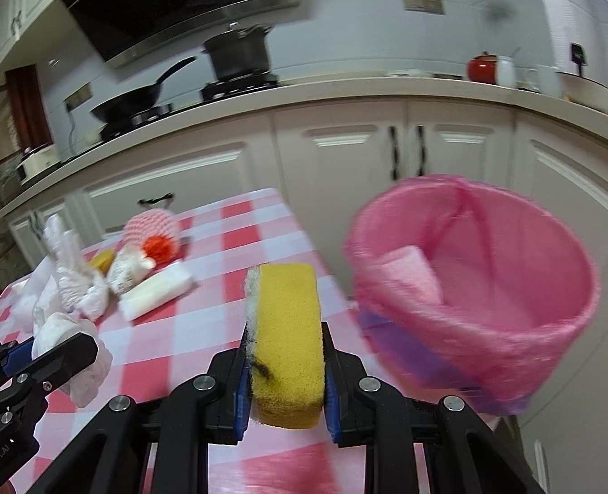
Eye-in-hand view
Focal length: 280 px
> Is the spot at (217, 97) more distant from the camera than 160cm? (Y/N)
N
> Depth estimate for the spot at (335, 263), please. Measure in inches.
30.2in
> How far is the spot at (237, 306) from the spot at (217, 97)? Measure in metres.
0.706m
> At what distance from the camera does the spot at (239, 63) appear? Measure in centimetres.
68.1cm
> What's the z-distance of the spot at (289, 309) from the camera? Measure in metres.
0.100m
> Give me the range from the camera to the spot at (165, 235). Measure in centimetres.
35.0cm
